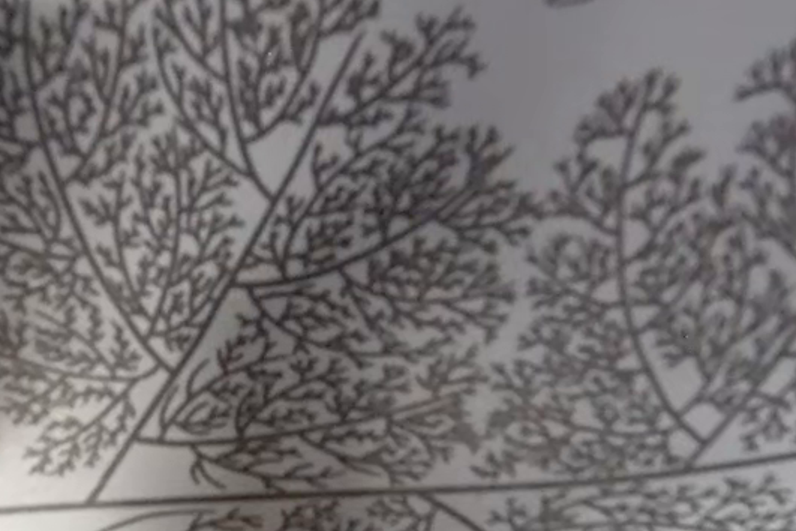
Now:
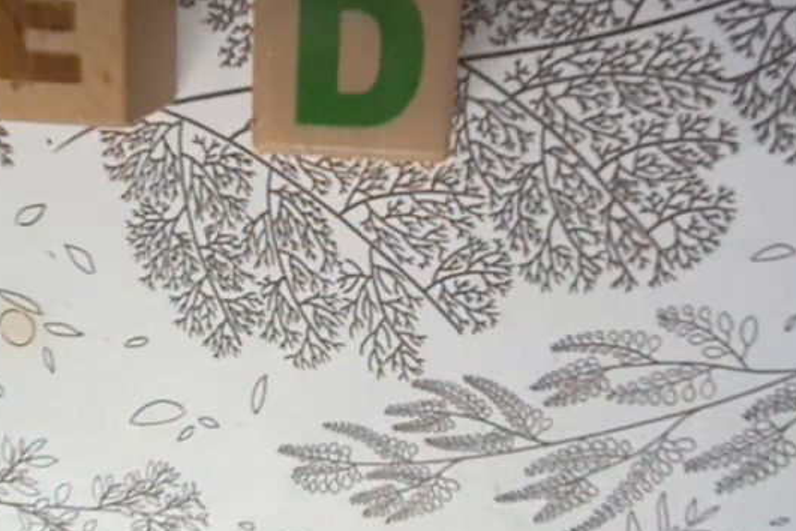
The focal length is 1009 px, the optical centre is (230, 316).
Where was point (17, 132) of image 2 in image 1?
out of view
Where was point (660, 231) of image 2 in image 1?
out of view
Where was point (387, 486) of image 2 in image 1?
out of view
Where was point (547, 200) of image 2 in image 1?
out of view
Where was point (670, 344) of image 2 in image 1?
out of view
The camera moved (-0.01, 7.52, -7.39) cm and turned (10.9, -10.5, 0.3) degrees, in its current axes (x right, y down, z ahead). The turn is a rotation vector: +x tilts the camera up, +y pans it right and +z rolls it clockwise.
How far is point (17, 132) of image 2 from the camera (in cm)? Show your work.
In image 1: out of view, so can't triangulate
Depth by eye ≈ 18.6 cm
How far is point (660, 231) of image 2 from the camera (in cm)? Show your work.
In image 1: out of view, so can't triangulate
Depth by eye ≈ 16.9 cm
